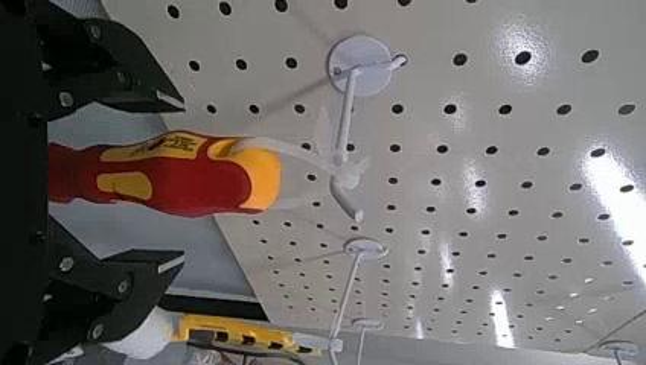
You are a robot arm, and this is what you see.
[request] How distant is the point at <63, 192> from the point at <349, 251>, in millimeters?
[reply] It comes to 221 millimeters.
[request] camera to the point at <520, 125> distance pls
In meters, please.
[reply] Looks like 0.186 meters.
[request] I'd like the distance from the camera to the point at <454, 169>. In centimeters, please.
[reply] It's about 21.6 centimeters away.
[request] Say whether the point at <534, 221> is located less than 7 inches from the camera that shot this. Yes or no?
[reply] no
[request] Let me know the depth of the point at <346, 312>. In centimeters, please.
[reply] It's 40.5 centimeters away.
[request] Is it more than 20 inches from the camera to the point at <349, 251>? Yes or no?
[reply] no
